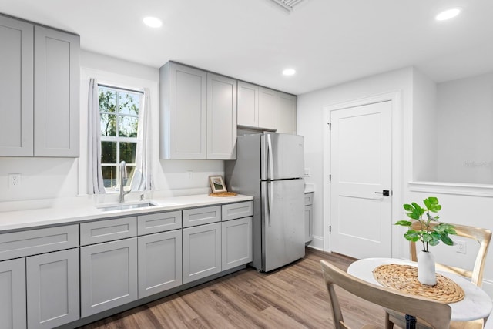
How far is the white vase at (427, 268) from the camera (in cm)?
126.5
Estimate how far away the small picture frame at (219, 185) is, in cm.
355.7
